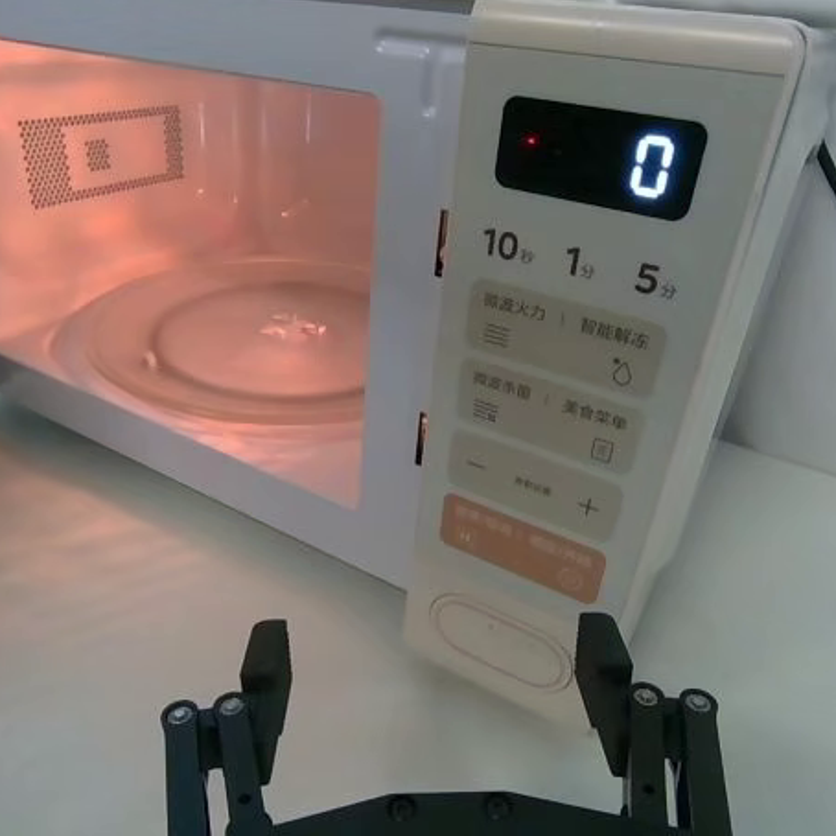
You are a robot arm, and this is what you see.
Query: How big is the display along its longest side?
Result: Somewhere around 52 mm.
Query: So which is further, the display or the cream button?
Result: That would be the cream button.
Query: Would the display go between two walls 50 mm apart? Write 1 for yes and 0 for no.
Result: 1
